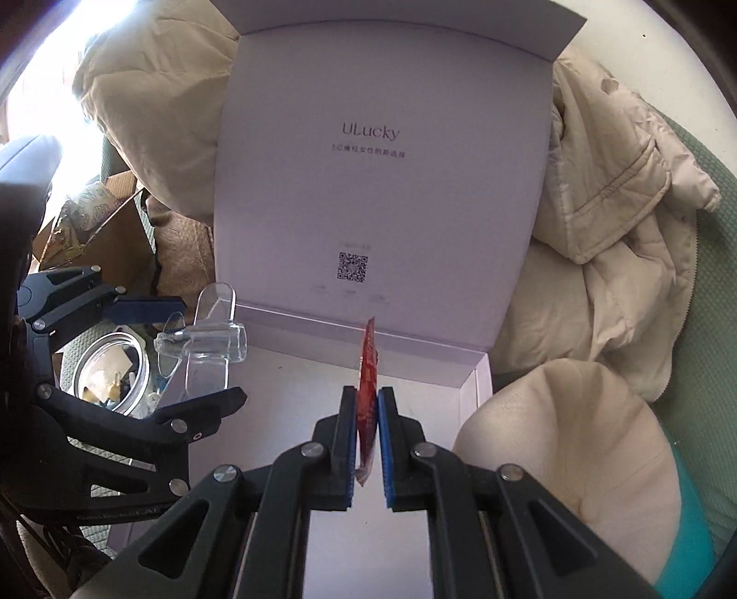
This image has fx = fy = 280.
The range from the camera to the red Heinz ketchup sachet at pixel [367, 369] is 12.2 centimeters.
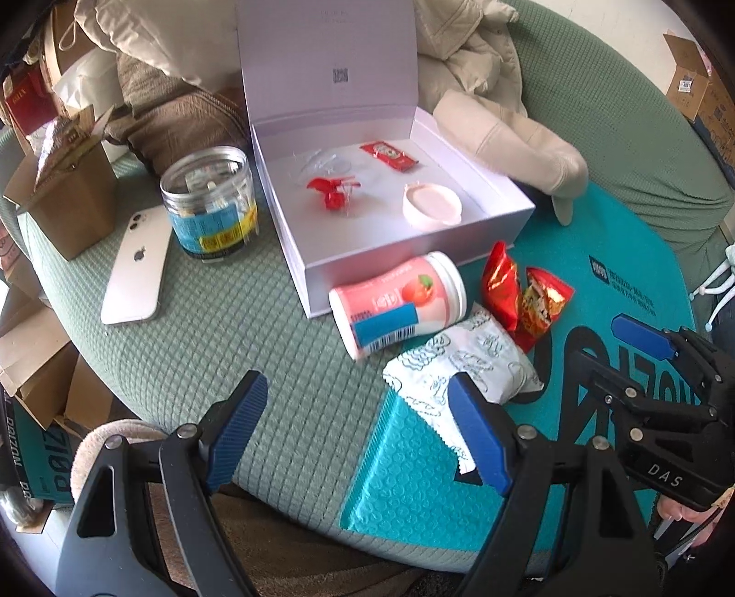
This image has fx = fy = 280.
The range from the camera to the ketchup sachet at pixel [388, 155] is 31.4 centimeters.
